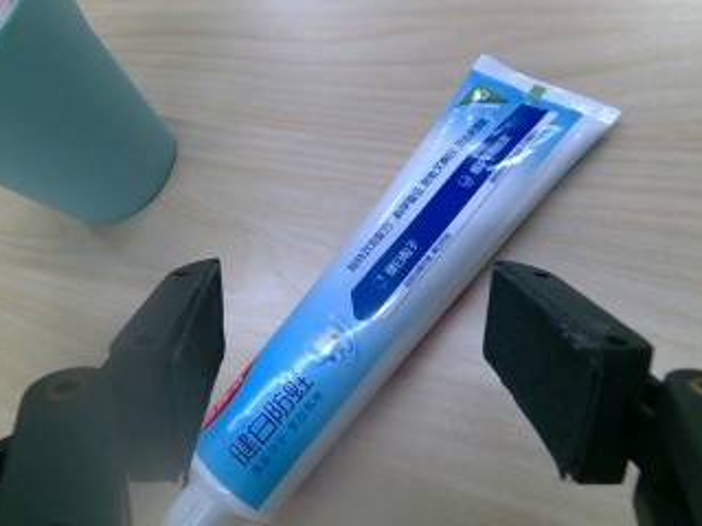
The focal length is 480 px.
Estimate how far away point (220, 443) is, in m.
0.144
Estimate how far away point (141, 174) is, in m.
0.225
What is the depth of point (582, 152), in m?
0.171
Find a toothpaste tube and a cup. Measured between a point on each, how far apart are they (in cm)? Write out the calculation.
Toothpaste tube: pixel (516, 128), depth ≈ 17.5 cm
Cup: pixel (7, 93), depth ≈ 15.9 cm
Difference across the image ≈ 17.8 cm
Depth difference = 17.5 − 15.9 = 1.6 cm
Total distance = √(difference across the image² + depth difference²) = √(17.8² + 1.6²) = 17.9 cm
